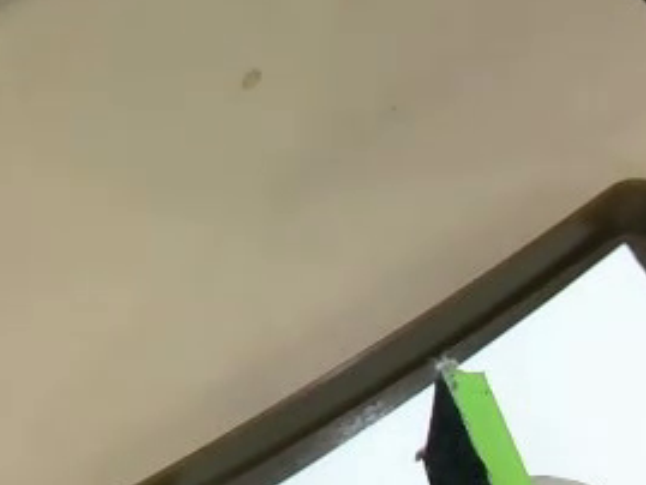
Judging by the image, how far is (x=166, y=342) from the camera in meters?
0.520

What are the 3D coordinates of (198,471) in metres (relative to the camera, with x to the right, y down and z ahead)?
(-0.067, 0.129, 0.470)

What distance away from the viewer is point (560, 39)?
531 mm

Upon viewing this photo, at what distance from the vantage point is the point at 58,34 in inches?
24.16

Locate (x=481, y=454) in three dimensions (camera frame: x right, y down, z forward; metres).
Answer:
(0.024, 0.031, 0.124)

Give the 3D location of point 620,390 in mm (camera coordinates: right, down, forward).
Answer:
(164, 83, 453)

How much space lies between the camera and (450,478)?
139 millimetres

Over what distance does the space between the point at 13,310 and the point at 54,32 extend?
21.7 cm

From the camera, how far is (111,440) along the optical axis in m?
0.507

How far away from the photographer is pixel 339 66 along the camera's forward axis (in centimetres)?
55.8

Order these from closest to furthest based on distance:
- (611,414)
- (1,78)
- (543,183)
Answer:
(611,414) < (543,183) < (1,78)

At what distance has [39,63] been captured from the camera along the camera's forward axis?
1.996ft

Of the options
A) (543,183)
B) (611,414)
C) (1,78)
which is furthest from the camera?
(1,78)

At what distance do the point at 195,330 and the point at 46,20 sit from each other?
27.9cm

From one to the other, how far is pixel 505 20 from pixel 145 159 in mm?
255

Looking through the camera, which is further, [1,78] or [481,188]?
[1,78]

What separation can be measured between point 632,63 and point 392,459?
28.1 cm

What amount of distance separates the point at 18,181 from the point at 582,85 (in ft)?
1.264

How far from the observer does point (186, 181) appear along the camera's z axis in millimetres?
553

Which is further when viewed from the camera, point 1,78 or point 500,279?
point 1,78

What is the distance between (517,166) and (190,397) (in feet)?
0.779

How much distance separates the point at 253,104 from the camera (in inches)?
22.10
